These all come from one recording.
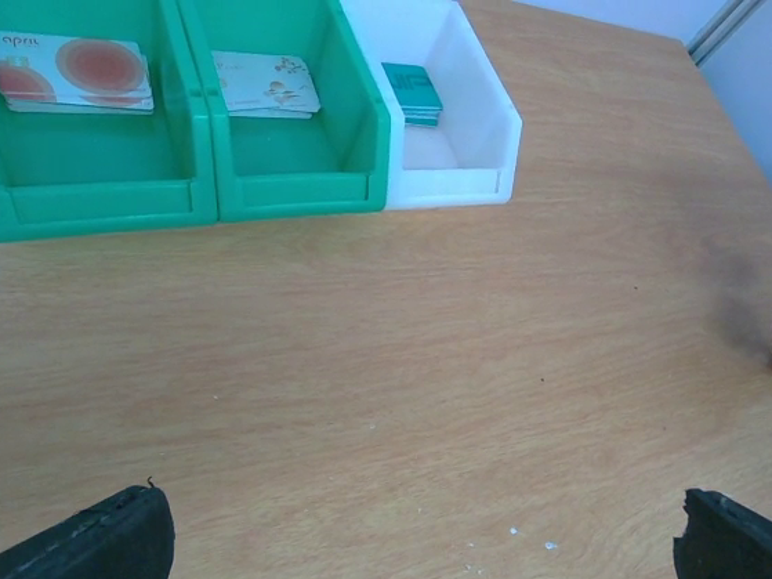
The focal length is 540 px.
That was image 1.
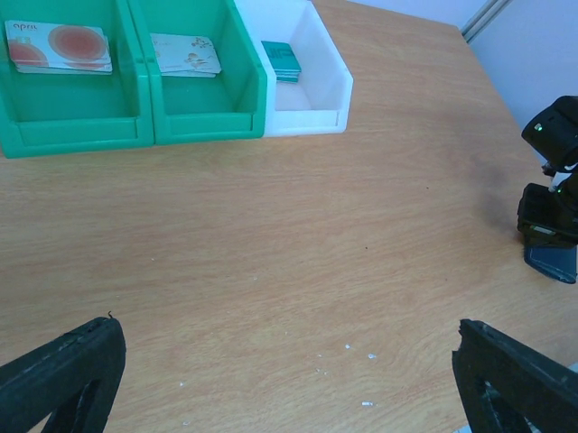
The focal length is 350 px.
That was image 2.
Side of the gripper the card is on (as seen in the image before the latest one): left
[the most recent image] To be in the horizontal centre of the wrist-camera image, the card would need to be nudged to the right.
